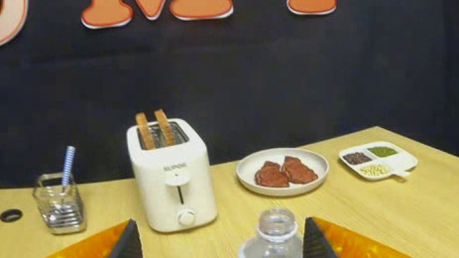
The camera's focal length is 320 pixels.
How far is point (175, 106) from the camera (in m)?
0.749
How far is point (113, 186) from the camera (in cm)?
66.8
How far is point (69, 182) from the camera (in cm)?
52.0
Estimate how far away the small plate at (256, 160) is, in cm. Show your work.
True size ~ 19.2 cm
Edge pixels: (237, 172), (326, 172)
Size in the image = 326 - 237 = 89 px
Distance = focal length * true size / size in the image = 320 * 19.2 / 89 = 69.0 cm
